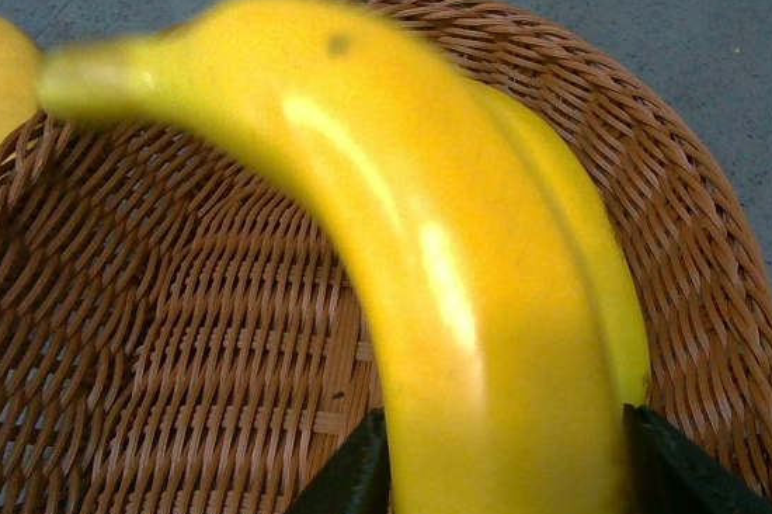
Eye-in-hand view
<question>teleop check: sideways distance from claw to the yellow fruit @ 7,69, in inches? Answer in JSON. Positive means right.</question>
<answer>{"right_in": -7.9}</answer>
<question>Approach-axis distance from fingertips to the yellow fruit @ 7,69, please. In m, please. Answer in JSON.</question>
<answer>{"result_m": 0.185}</answer>
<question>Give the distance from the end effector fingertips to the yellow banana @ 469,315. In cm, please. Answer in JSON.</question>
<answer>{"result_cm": 2.6}</answer>
